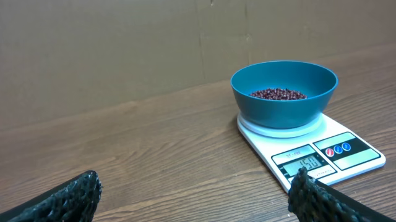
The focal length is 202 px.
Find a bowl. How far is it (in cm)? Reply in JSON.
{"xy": [284, 92], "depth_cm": 37.6}
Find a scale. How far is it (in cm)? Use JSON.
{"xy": [322, 156], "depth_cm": 28.6}
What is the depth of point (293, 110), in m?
0.285
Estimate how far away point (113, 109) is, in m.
0.569
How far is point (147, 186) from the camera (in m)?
0.310
